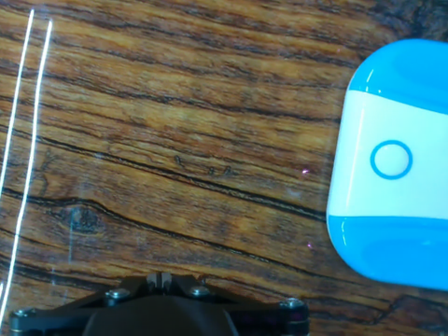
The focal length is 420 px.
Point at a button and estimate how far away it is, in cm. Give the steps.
Position in the image: (391, 159)
Edge pixels: (391, 140), (391, 179)
Size in pixels = 179 - 140 = 39 px
Real size ≈ 2.6 cm
Distance = focal length · real size / size in pixels = 420 · 2.6 / 39 = 28.0 cm
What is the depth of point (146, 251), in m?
0.315
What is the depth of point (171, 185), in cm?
31.3
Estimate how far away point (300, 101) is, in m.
0.309
